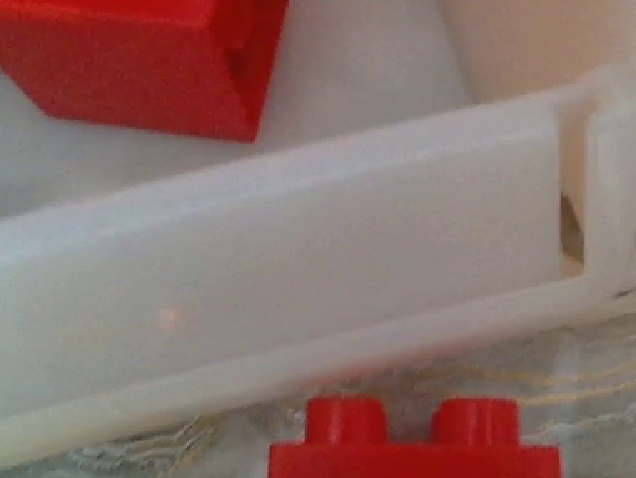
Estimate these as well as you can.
The spot at (493,395) lies at a distance from the white container @ (246,288) of about 50mm.
The spot at (509,333) sits 73mm from the camera.
From the camera's viewpoint, the closer of the white container @ (246,288) and the spot at (493,395) is the white container @ (246,288).
The distance between the lens and the spot at (354,254) is 68mm.
The spot at (32,55) is at a depth of 101mm.
The vector from the spot at (214,423) to the spot at (32,55) has a length of 61mm.
The estimated distance from the spot at (354,254) to the spot at (626,430) is 57mm.
